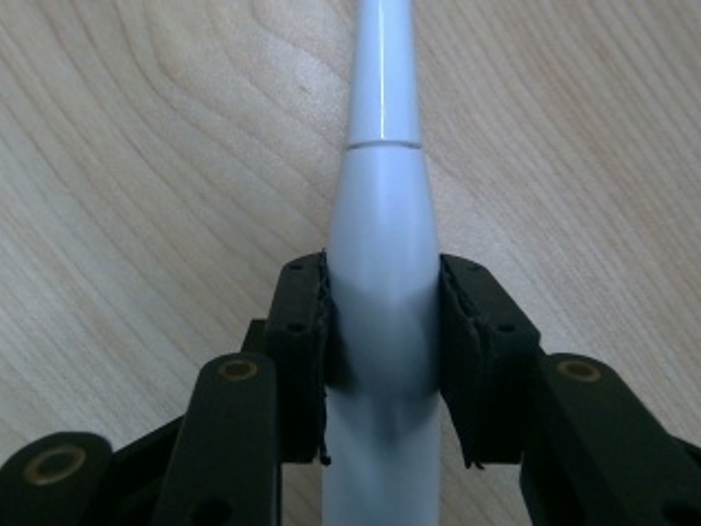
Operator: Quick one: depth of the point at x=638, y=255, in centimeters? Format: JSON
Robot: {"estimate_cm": 11.5}
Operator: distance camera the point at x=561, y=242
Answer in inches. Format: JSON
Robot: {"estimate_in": 4.5}
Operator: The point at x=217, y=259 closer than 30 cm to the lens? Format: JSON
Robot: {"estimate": true}
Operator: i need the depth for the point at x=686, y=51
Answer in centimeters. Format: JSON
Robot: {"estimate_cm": 11.3}
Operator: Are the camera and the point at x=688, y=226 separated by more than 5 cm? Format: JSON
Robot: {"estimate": true}
